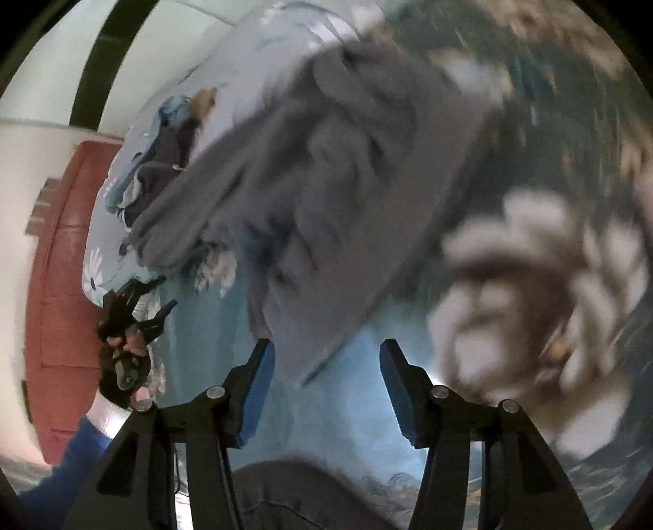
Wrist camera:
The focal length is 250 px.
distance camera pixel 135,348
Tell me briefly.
It's about 314 mm away.
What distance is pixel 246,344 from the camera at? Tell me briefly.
It's roughly 298 mm from the lens.
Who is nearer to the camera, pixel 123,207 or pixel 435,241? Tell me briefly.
That's pixel 435,241.
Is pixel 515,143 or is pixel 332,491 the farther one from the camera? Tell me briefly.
Pixel 332,491.
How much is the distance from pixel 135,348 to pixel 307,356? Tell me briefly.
Just about 313 mm.
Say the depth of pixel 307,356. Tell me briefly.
217 mm from the camera.
